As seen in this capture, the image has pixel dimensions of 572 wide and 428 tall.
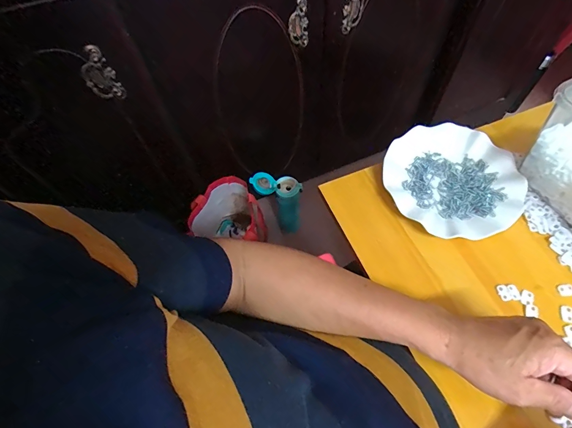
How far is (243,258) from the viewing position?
1.138ft

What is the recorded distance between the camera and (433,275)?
40.3 cm

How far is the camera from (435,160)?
1.585ft

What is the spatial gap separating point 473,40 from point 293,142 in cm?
49.2

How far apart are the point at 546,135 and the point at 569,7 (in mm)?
706

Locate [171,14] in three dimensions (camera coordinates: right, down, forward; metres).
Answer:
(-0.173, -0.304, 0.521)

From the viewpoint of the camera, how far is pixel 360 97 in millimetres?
852

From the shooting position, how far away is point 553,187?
413mm

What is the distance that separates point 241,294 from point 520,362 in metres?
0.25

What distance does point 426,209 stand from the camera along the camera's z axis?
0.44 metres

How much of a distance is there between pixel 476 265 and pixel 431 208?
0.09 metres

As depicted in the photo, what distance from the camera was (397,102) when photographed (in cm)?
89.4

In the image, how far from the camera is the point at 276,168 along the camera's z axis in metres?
0.93

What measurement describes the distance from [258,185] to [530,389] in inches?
25.21

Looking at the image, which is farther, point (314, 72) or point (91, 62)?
point (314, 72)

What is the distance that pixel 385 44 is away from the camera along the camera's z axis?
2.446ft

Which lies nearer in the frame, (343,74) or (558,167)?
(558,167)

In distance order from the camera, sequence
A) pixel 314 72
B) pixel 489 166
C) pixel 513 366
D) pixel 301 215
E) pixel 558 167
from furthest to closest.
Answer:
pixel 301 215 > pixel 314 72 > pixel 489 166 > pixel 558 167 > pixel 513 366

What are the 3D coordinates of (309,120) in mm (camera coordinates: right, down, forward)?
(61, -236, 848)

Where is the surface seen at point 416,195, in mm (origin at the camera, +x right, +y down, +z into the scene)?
(179, -25, 452)

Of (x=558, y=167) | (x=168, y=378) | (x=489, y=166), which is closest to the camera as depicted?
(x=168, y=378)

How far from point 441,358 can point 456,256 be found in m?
0.16
